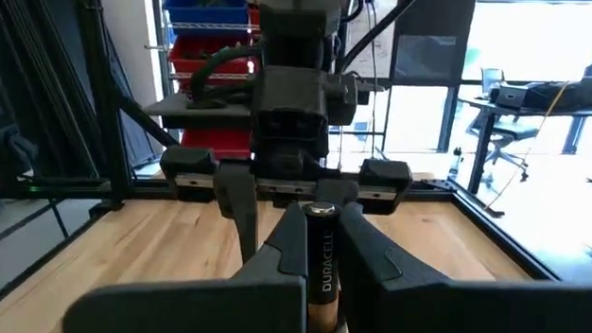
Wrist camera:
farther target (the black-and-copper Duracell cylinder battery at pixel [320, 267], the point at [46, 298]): The point at [46, 298]
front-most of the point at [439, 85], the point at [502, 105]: The point at [502, 105]
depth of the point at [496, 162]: 3.15 meters
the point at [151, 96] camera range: 2.90 meters
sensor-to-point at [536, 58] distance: 3.09 meters
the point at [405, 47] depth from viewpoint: 3.03 meters
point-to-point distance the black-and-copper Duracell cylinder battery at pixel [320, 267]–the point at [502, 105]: 2.66 meters
